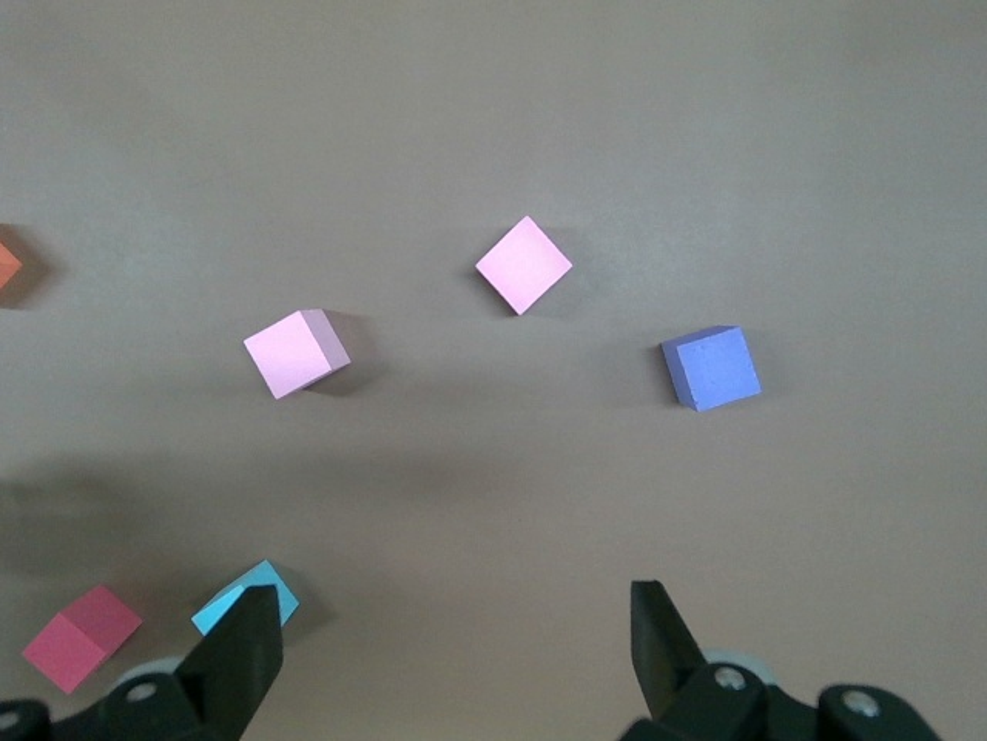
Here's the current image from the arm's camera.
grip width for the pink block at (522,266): 60 mm.
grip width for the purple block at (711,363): 70 mm.
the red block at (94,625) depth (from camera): 578 mm.
